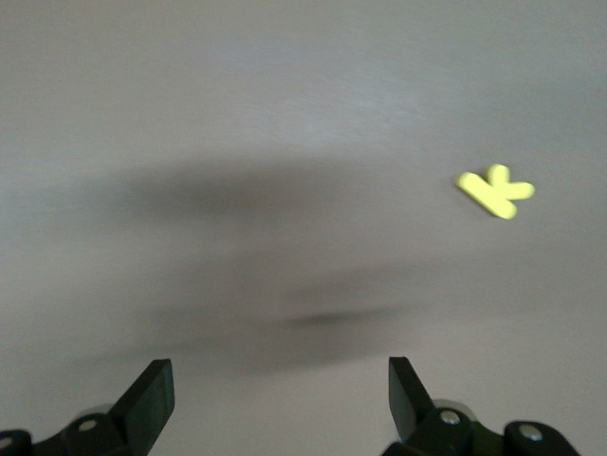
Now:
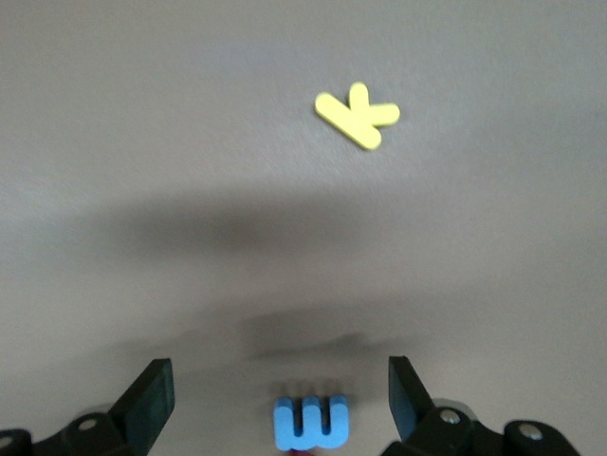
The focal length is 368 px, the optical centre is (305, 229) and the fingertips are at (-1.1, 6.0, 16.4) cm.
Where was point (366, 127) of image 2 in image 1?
[505, 202]
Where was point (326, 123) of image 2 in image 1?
[466, 195]
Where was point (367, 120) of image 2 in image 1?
[506, 196]
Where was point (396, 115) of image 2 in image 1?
[531, 192]
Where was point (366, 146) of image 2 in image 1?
[503, 218]
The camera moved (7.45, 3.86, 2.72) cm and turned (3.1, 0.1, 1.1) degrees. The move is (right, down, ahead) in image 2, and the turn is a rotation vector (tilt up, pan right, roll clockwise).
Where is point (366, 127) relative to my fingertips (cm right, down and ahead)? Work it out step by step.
Match in image 1: (505, 202)
Lens distortion: small
Without the rotation = (505, 202) rotated by (-3.1, -0.1, -1.1) degrees = (503, 218)
Shift in x = 503 - 366 = 137 px
Pixels from centre = 503 - 305 = 198 px
Depth = (focal length * move right - pixels from centre * move ahead) / shift = (368 * 7.45 - 198 * 2.72) / 137 = (2741.6 - 538.56) / 137 = 2203.04 / 137 = 16.1 cm
Right of the camera = (x - centre x) * depth / focal length = (366 - 305) * 16.1 / 368 = 2.7 cm
Down from the camera = (y - centre y) * depth / focal length = (127 - 229) * 16.1 / 368 = -4.5 cm
From the fingertips = (right, down, depth) - fingertips = (2.7, -4.5, 16.1) - (-1.1, 6.0, 16.4) = (3.8, -10.5, -0.3) cm
Between the fingers? no
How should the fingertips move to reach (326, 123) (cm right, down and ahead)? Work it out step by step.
Match in image 1: (466, 195)
Lens distortion: small
Without the rotation = (466, 195) rotated by (-3.1, -0.1, -1.1) degrees = (464, 212)
Shift in x = 464 - 326 = 138 px
Pixels from centre = 464 - 305 = 159 px
Depth = (focal length * move right - pixels from centre * move ahead) / shift = (368 * 7.45 - 159 * 2.72) / 138 = (2741.6 - 432.48) / 138 = 2309.12 / 138 = 16.7 cm
Right of the camera = (x - centre x) * depth / focal length = (326 - 305) * 16.7 / 368 = 1.0 cm
Down from the camera = (y - centre y) * depth / focal length = (123 - 229) * 16.7 / 368 = -4.8 cm
From the fingertips = (right, down, depth) - fingertips = (1.0, -4.8, 16.7) - (-1.1, 6.0, 16.4) = (2.1, -10.8, 0.3) cm
Between the fingers? no
